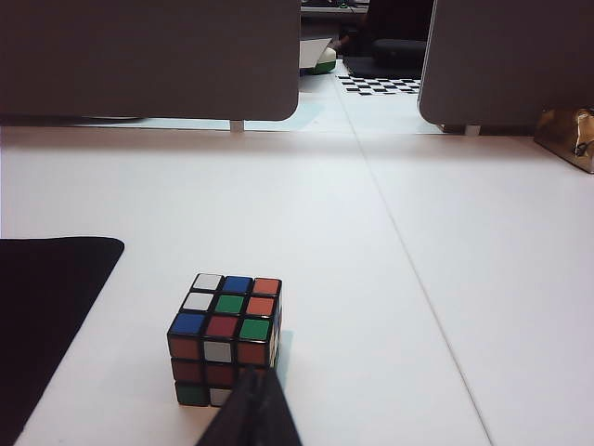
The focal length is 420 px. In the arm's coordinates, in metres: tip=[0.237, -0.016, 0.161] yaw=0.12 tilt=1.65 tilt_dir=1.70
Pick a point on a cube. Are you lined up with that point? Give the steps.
Cube: pixel (228, 335)
Spot straight below the gripper: below the picture
Offset right in the picture: about -0.031 m
Offset up in the picture: about 0.110 m
Picture right, in the arm's axes = (cos(yaw), sin(yaw)) = (cos(0.12), sin(0.12)) = (0.993, 0.120)
Picture up, in the arm's axes = (-sin(yaw), cos(yaw)) = (-0.120, 0.993)
Move = offset right * picture right + offset up * picture up = -0.031 * (0.993, 0.120) + 0.110 * (-0.120, 0.993) = (-0.044, 0.106) m
Target = tip + move = (0.237, -0.016) + (-0.044, 0.106) = (0.193, 0.090) m
Length of the move = sqrt((-0.044)^2 + 0.106^2) = 0.115 m
Lined up (within 0.02 m)? 0.115 >= 0.02, so no
